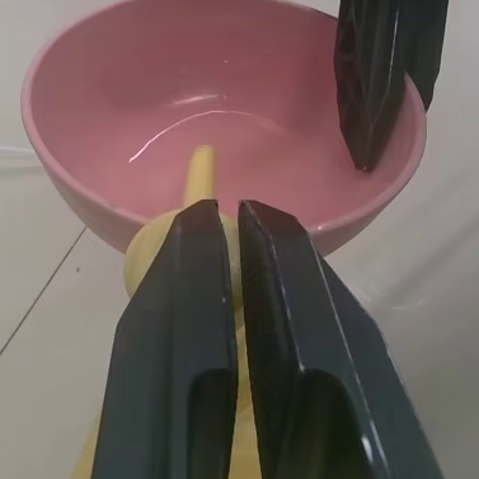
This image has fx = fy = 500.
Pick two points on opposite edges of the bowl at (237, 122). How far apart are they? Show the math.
Physical size ≈ 12.1 cm
Edges: (23, 119), (425, 126)
Size in the image = sqrt((425 - 23)^2 + (126 - 119)^2) = 402 px
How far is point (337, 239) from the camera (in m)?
0.136
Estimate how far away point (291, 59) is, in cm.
20.6
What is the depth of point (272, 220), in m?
0.081
